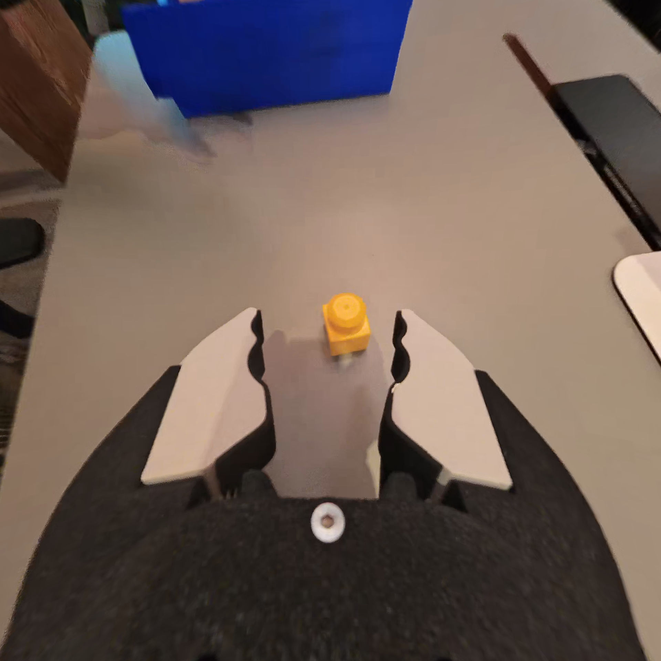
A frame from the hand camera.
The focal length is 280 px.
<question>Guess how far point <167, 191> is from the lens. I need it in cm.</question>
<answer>31.0</answer>
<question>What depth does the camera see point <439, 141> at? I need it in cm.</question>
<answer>32.1</answer>
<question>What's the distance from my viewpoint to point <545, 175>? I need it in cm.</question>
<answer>29.7</answer>
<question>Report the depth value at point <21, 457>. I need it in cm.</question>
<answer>21.7</answer>
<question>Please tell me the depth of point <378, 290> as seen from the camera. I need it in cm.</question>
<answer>25.7</answer>
